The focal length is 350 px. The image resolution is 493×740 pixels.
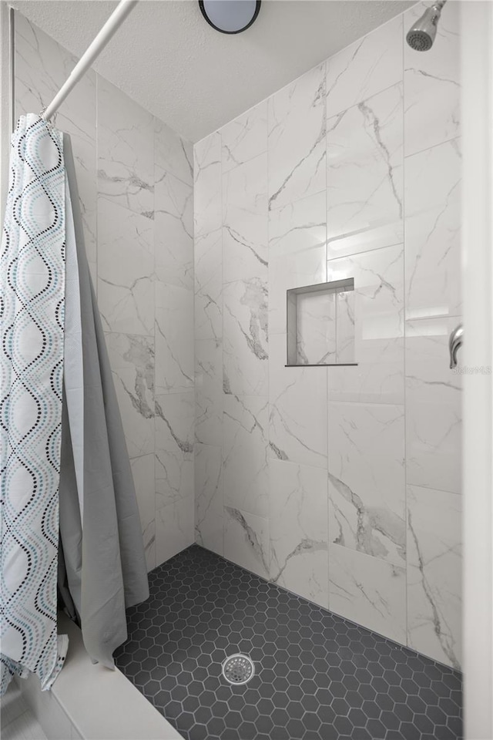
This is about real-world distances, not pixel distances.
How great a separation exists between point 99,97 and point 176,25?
43cm

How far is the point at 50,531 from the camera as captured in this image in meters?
1.00

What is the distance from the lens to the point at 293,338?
1502 millimetres

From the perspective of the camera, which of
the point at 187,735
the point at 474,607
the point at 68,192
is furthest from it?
the point at 68,192

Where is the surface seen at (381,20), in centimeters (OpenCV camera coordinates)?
(47, -121, 120)

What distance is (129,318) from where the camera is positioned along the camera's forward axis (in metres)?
1.53

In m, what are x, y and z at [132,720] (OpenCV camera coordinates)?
(-0.29, 0.89, 0.88)

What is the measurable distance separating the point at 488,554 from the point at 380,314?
3.18 feet

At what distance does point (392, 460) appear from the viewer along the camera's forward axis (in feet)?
3.91

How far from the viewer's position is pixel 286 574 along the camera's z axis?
58.0 inches

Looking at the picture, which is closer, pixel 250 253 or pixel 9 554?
pixel 9 554

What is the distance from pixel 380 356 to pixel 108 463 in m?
0.97

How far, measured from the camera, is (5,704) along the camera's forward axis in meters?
1.03

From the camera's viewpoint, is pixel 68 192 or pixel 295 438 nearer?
pixel 68 192

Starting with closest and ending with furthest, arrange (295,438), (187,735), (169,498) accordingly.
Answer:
(187,735)
(295,438)
(169,498)

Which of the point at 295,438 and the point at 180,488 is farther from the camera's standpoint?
the point at 180,488

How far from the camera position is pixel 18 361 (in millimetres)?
976

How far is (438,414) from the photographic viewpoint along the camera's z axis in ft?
3.63

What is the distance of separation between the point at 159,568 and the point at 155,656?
0.52 m

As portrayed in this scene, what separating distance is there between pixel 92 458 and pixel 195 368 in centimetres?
85

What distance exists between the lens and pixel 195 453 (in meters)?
1.84

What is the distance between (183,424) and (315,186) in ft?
4.07

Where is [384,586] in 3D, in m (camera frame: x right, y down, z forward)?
(0.48, 0.76, 1.21)
